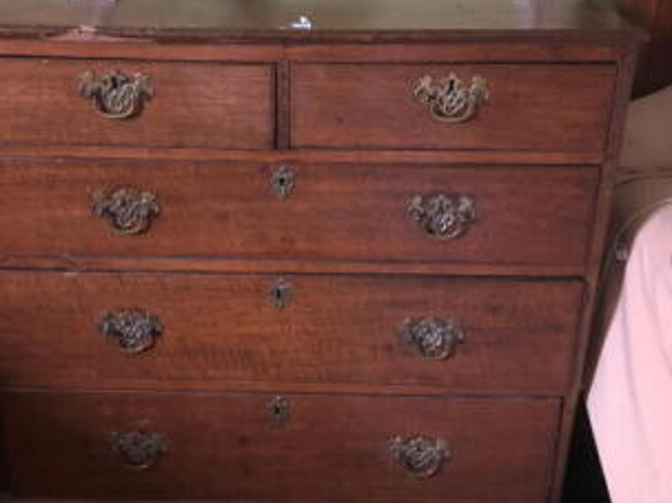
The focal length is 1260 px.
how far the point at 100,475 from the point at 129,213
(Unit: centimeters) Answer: 47
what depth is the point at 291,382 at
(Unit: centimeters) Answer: 196
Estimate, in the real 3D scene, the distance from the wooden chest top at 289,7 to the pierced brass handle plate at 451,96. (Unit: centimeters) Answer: 29
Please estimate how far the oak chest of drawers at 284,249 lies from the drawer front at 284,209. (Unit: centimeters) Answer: 6
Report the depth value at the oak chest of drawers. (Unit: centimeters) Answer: 188
